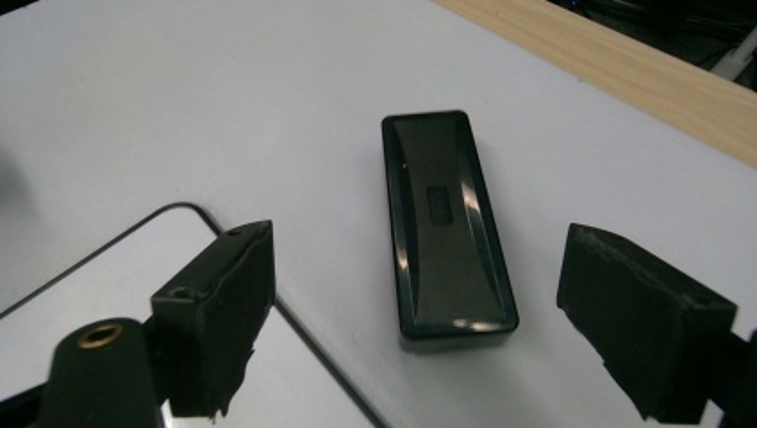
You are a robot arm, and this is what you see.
(1) The black plastic eraser block at 456,302: how wide?
Solution: roughly 0.048 metres
(2) what is distance of the black plastic eraser block at 456,302 to the camera
Solution: roughly 0.165 metres
